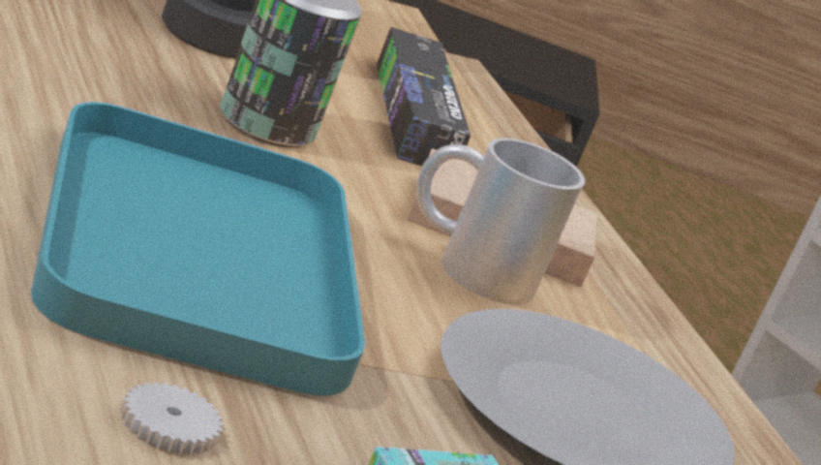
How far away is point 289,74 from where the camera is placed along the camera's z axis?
1.300m

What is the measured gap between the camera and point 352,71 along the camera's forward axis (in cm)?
152.8

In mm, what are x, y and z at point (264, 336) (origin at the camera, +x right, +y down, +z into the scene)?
(-84, 60, 1065)

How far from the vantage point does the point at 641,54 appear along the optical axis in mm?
4367

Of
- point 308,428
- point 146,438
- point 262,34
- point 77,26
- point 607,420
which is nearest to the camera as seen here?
point 146,438

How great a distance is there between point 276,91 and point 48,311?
35.1cm

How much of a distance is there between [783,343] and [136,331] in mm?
2078

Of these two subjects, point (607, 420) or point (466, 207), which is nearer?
point (607, 420)

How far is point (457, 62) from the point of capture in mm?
1648

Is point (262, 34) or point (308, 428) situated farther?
point (262, 34)

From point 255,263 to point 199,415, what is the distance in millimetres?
202

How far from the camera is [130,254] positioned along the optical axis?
3.594 feet

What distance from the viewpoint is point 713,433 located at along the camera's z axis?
1136 millimetres

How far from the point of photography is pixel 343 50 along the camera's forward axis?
1313 mm

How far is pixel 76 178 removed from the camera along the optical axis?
116.0cm

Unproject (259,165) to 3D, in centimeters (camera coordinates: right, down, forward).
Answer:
(-10.2, -4.6, 125.5)

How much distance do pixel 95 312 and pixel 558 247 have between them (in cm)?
40.2

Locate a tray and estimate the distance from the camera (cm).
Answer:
(200, 251), 113.2 cm

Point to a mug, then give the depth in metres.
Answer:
(503, 216), 1.204 metres
